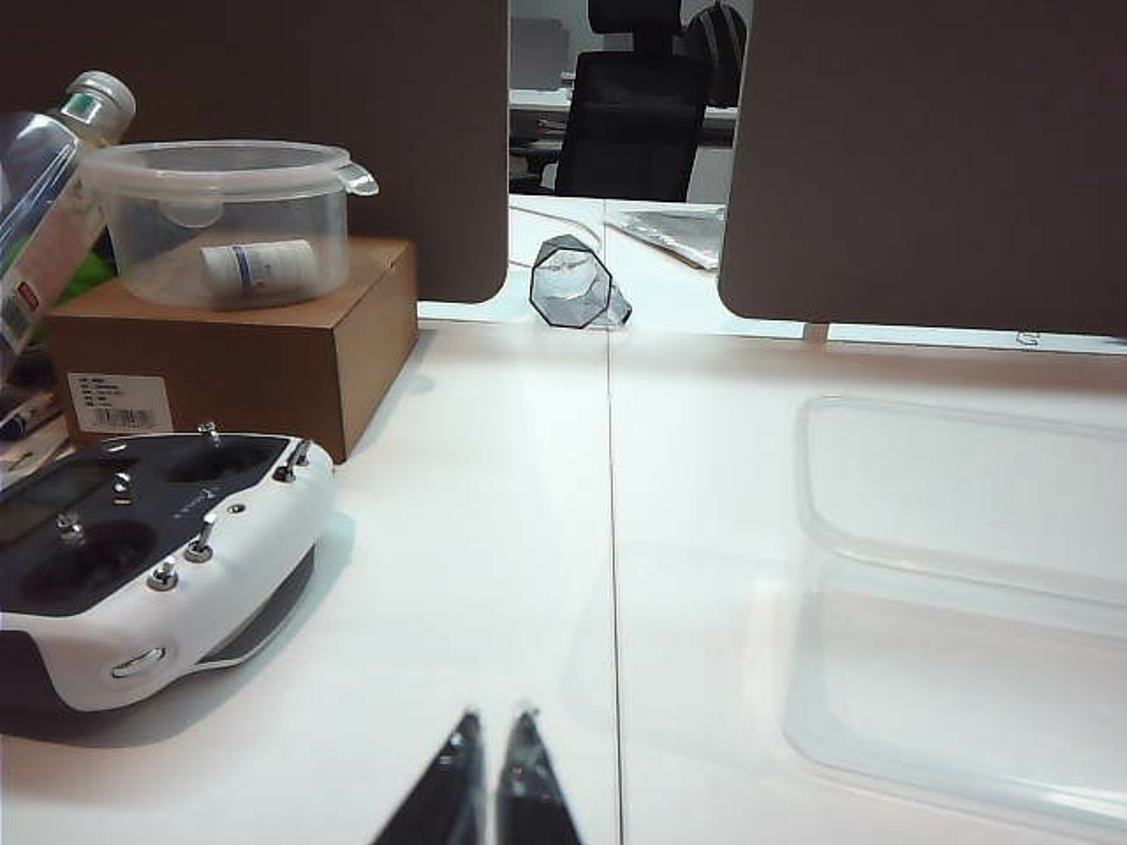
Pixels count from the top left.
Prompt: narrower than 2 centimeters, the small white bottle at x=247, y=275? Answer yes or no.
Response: No

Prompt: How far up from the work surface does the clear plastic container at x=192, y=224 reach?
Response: It's 16.9 centimeters tall.

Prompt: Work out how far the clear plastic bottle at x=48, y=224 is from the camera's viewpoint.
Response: Maybe 46.9 centimeters.

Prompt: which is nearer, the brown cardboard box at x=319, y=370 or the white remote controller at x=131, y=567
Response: Should be the white remote controller.

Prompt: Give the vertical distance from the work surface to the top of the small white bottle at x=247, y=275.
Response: Its top is 12.2 centimeters up.

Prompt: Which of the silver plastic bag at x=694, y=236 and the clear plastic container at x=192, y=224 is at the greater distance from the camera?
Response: The silver plastic bag, by depth.

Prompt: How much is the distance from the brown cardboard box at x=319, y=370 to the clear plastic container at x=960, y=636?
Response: Looks like 37.1 centimeters.

